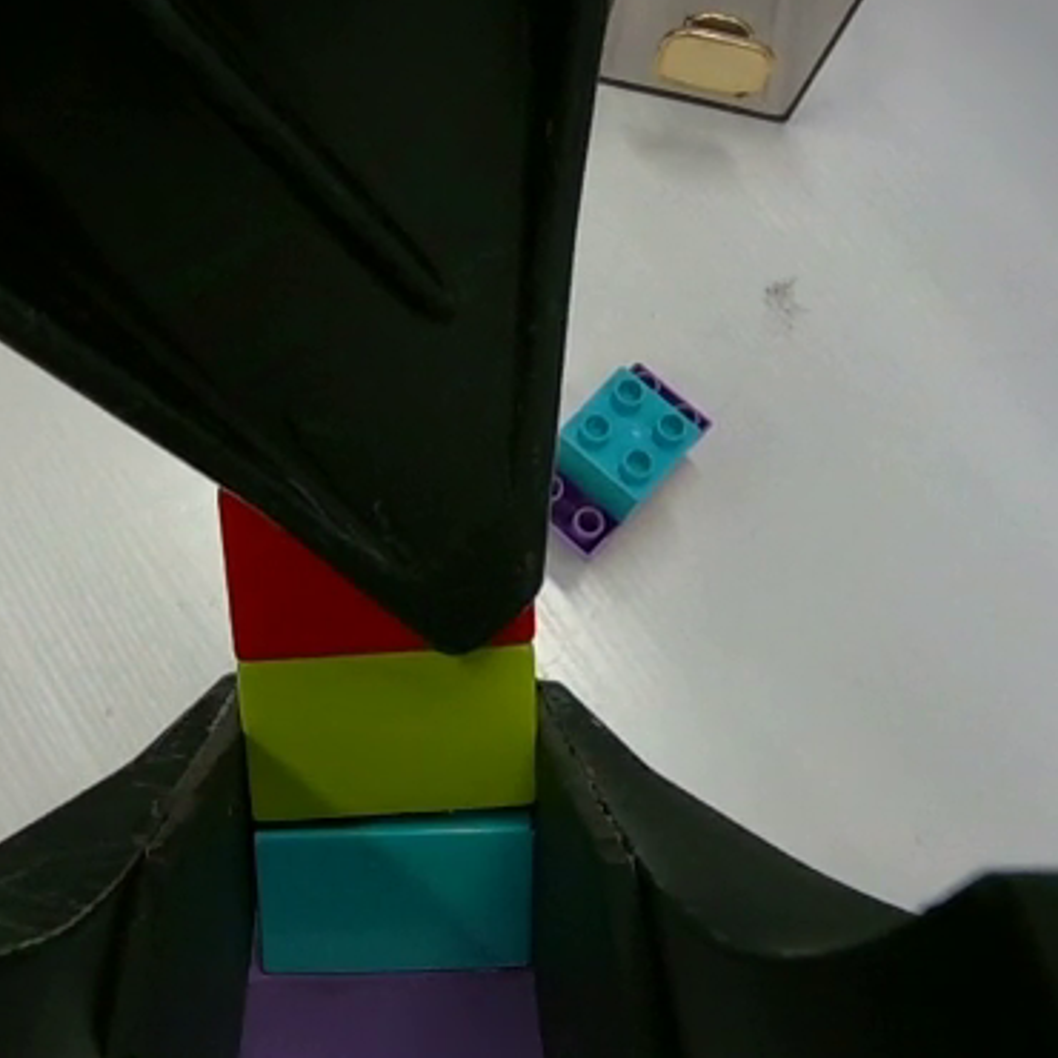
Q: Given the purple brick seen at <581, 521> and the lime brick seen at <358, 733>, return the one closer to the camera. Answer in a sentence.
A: It looks like the lime brick is nearer.
